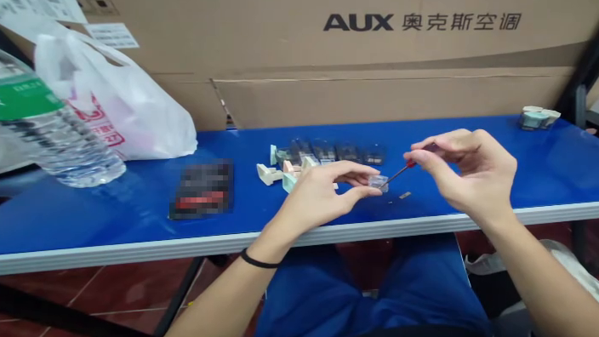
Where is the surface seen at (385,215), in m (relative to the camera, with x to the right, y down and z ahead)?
(0.131, 0.096, 0.399)

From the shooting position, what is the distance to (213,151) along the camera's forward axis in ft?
2.114

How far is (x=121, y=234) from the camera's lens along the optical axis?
2.131ft

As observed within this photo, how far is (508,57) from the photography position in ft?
1.683

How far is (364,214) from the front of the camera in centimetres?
39.9

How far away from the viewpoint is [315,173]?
31.4cm

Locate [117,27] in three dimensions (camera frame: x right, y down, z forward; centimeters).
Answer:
(-30.3, -32.8, 58.7)

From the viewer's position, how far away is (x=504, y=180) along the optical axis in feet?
0.680

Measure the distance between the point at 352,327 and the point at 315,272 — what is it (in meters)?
0.140

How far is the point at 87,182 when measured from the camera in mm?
608

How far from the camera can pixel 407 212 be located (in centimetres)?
40.2

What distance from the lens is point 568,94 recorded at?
0.523 m

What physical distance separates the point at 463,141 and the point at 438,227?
206 millimetres

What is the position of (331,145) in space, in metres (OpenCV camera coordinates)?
(0.063, -0.058, 0.515)
